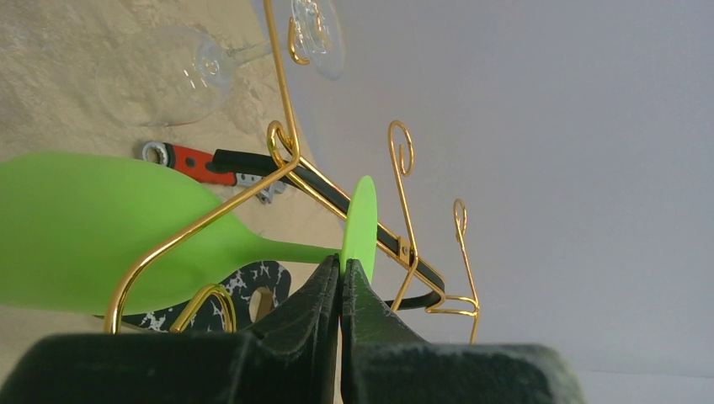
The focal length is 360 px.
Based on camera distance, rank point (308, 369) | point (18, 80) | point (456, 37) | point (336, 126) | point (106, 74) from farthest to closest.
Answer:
point (336, 126) → point (456, 37) → point (106, 74) → point (18, 80) → point (308, 369)

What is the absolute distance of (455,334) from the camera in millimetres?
968

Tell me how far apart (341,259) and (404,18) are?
49.8 cm

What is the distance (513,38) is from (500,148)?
0.582 feet

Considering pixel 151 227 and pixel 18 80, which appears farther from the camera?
pixel 18 80

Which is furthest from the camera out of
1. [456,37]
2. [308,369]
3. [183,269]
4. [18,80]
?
[456,37]

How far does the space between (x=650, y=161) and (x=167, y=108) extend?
0.680 metres

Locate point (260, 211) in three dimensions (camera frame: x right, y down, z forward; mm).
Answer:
(-148, 9, 525)

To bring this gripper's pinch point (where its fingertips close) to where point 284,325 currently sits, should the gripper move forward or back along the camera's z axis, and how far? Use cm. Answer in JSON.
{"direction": "back", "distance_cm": 6.9}

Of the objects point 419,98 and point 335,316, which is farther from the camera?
point 419,98

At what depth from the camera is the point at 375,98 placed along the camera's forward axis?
61.5 cm

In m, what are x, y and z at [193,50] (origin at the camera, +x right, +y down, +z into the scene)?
(-0.132, -0.120, 0.278)

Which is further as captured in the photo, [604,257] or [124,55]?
[604,257]

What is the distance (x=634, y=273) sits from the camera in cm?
71.5

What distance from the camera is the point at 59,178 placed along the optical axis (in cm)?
12.6

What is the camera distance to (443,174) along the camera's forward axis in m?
0.675

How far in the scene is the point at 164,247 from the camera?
0.394 ft

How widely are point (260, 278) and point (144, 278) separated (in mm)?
363

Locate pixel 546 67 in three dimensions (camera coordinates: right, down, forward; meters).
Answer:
(0.269, -0.202, 0.526)

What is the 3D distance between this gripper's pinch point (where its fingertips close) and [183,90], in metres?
0.230

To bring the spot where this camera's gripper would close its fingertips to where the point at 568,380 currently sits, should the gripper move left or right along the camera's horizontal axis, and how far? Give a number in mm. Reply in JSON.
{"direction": "right", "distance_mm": 26}

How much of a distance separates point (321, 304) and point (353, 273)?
27 mm

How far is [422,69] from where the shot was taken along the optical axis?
0.568 m

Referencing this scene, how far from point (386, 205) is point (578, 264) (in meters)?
0.410

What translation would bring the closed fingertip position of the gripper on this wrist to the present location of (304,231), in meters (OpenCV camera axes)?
(-0.095, 0.023, 0.495)

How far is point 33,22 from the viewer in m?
0.276

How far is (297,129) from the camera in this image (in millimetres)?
666
